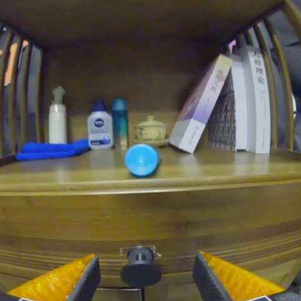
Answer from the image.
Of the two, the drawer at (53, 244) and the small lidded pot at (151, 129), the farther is the small lidded pot.
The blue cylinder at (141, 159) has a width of 1.3in.
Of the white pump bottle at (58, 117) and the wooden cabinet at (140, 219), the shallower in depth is the wooden cabinet.
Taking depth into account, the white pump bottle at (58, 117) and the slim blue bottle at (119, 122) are 6.1in apart.
